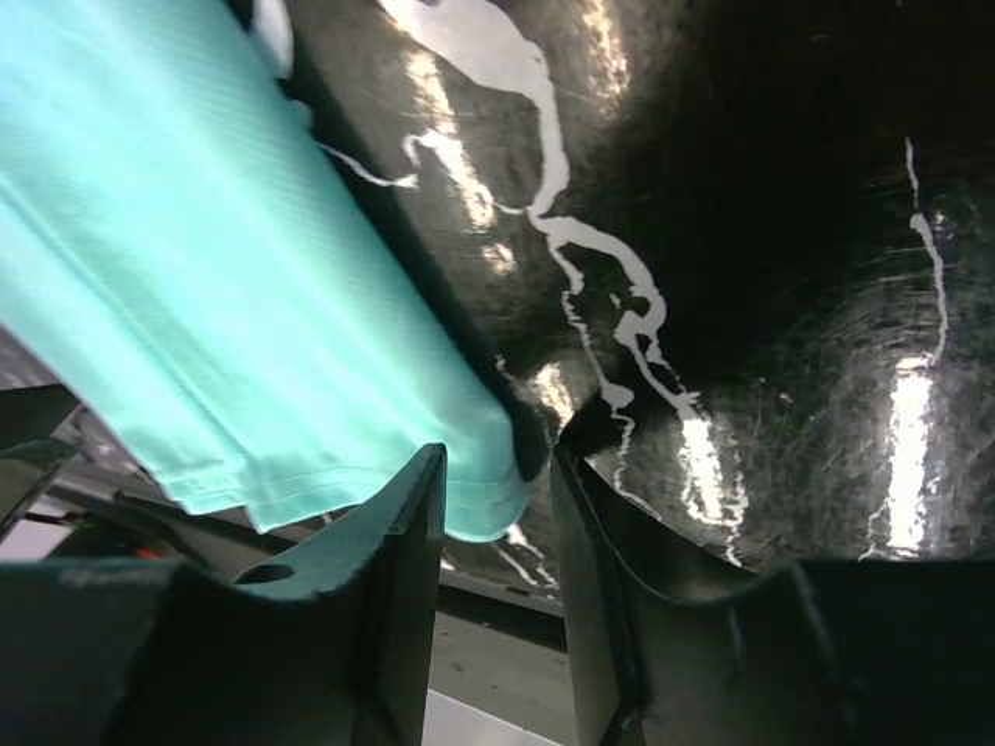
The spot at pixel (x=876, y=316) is 0 mm above the work surface.
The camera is 86 mm above the work surface.
